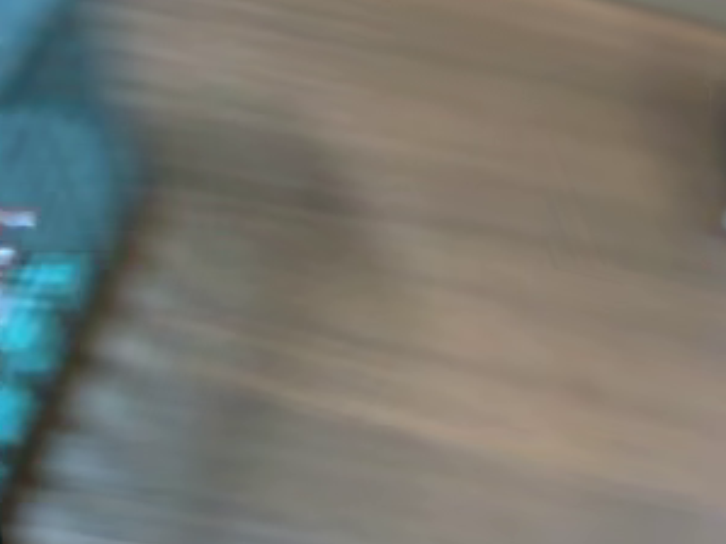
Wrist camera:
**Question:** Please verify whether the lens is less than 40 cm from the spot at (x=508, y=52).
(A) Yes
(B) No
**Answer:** (B)

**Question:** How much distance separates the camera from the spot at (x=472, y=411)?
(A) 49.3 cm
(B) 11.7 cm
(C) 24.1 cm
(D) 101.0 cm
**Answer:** (A)

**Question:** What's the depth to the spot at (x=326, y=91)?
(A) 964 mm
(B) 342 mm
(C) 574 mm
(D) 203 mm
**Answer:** (C)

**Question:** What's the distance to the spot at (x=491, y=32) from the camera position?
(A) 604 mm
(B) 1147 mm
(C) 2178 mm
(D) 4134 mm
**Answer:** (A)

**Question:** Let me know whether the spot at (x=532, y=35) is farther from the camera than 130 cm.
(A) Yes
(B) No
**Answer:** (B)

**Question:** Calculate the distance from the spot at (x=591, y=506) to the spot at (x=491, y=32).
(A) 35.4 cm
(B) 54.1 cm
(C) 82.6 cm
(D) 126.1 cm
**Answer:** (A)

